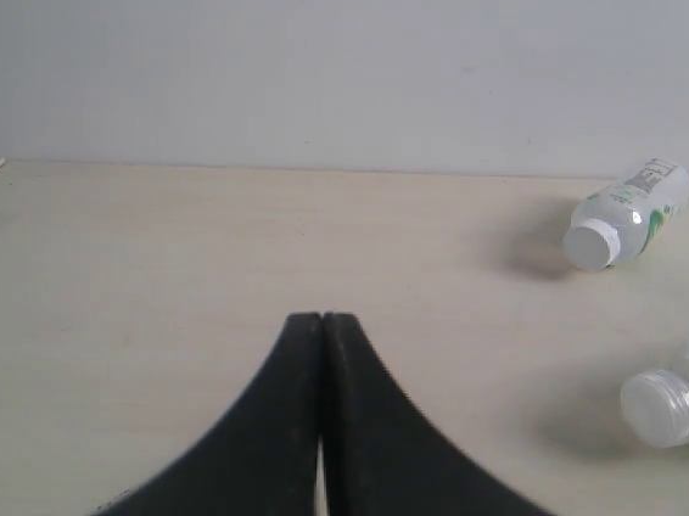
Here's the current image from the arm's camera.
teleop check: sideways distance from claw to the white cap at column 593, row 245?
1. left by 21.9 centimeters
2. right by 21.9 centimeters
Answer: 2. right by 21.9 centimeters
Looking at the image, how far left or right of the fingertips is the bottle at column 617, row 220?
1. left by 24.2 centimeters
2. right by 24.2 centimeters
Answer: 2. right by 24.2 centimeters
In this picture, how far from the camera is the bottle at column 617, row 220?
1. 49.8 centimeters
2. 23.4 centimeters
Answer: 1. 49.8 centimeters
